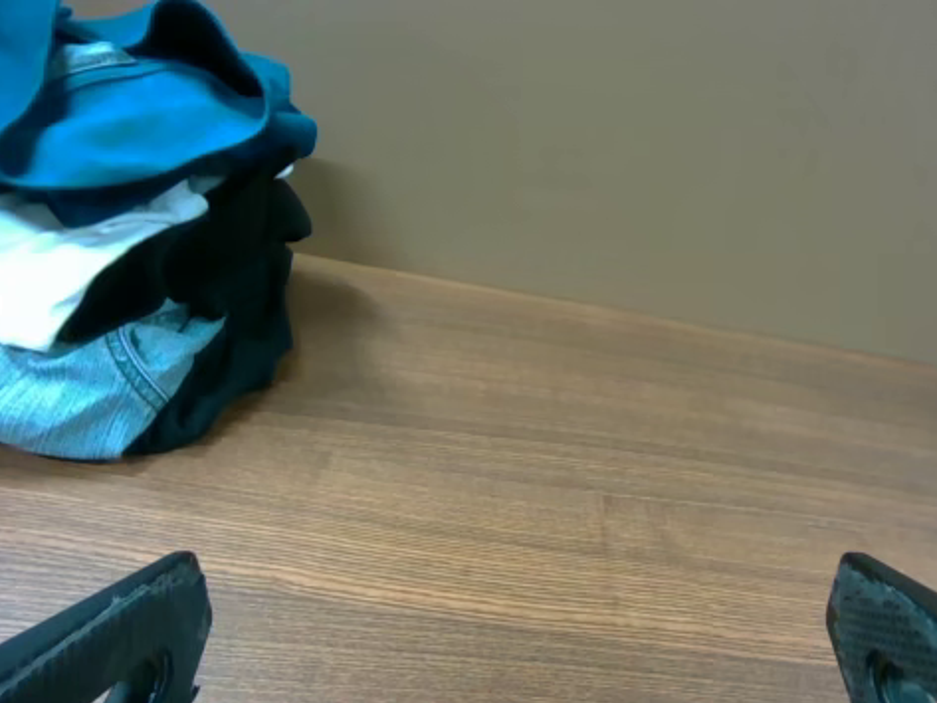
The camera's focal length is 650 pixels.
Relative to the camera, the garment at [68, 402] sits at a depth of 31.4 centimetres.
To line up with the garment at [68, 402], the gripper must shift left.
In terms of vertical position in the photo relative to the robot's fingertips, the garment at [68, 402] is further up.
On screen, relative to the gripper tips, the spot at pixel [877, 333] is higher.
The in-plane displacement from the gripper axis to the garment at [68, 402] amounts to 22.5 centimetres left and 8.6 centimetres down.
